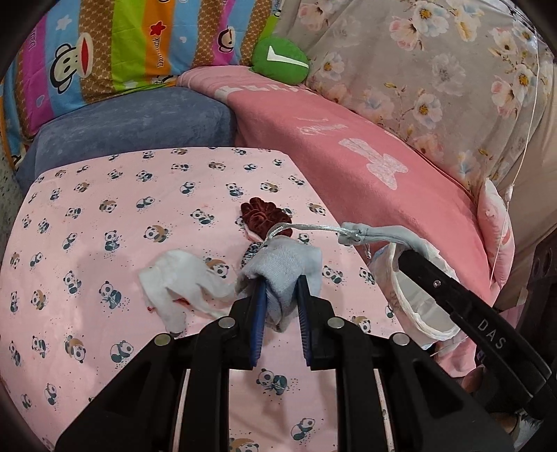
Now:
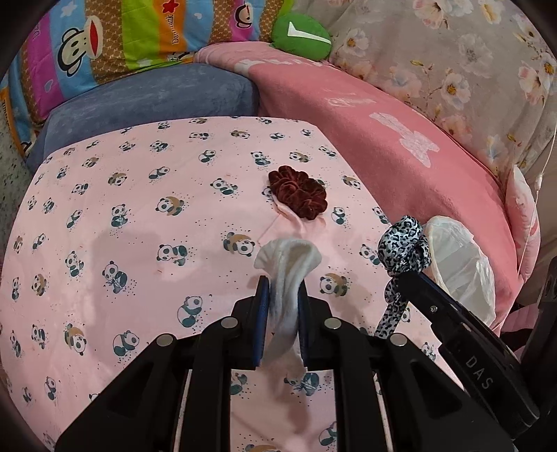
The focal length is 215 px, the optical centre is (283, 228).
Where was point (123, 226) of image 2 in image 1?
[115, 251]
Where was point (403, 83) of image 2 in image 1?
[376, 105]
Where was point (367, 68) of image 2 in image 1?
[342, 91]
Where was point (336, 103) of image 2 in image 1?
[308, 131]
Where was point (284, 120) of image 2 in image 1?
[258, 150]
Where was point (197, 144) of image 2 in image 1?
[178, 175]
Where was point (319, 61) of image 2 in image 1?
[296, 85]
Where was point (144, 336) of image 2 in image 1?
[138, 345]
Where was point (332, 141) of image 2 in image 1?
[302, 169]
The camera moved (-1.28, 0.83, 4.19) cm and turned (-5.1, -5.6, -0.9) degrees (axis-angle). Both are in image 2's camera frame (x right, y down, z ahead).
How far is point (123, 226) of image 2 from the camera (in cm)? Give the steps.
Match in image 1: (115, 251)
Lens distortion: too large to triangulate
Depth by eye: about 20.0 cm
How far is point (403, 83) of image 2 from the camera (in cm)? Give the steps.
Match in image 1: (376, 105)
Lens distortion: too large to triangulate
Depth by eye: about 74.9 cm
